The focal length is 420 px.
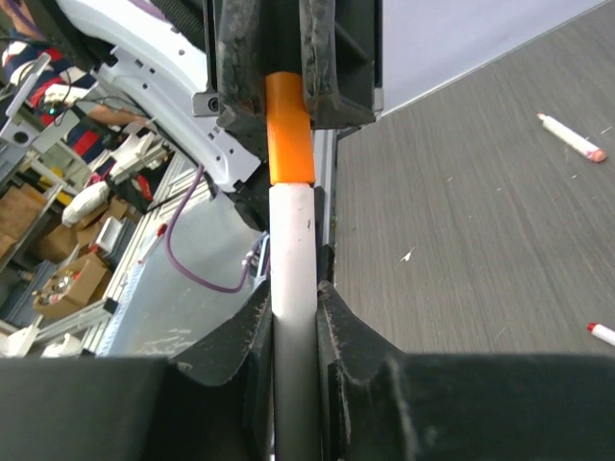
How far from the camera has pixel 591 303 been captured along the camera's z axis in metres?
0.340

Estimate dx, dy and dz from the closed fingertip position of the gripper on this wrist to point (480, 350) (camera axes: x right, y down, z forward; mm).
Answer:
(159, 86, 219)

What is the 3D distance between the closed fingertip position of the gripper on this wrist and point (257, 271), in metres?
0.495

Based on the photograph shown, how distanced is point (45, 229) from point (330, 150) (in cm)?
403.6

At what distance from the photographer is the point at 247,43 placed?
10.3 centimetres

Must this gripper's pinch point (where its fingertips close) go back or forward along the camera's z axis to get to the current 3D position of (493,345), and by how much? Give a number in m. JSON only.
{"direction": "forward", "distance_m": 0.214}

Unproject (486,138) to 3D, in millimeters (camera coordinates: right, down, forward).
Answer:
(230, -118, 537)

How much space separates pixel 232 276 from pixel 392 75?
1.479 ft

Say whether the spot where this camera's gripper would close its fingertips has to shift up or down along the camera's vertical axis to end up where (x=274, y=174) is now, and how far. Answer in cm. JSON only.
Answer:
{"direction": "up", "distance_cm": 3.6}

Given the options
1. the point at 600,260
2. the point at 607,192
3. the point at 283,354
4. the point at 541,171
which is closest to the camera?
the point at 283,354

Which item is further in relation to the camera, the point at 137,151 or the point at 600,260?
the point at 137,151

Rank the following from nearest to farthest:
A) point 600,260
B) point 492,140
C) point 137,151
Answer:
1. point 600,260
2. point 492,140
3. point 137,151

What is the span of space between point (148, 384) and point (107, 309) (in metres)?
0.891

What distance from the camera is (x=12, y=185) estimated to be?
3683 millimetres

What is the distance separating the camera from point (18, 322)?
10.835 ft

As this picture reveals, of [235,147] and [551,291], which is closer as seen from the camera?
[551,291]

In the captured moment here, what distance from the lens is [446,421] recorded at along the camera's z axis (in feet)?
0.100

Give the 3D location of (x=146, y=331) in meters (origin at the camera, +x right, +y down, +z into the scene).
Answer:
(-0.279, 0.176, 0.712)

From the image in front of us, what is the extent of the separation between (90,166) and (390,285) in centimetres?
162.7

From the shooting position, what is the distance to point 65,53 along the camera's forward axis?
407 millimetres

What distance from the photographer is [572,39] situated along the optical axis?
0.564 m

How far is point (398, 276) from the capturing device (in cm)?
47.6

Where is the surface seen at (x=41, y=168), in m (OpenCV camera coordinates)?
(-2.657, -0.619, 4.096)

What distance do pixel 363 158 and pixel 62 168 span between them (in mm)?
4446

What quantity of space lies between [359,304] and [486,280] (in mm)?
142

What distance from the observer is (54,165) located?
4184mm

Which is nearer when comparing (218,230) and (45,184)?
(218,230)
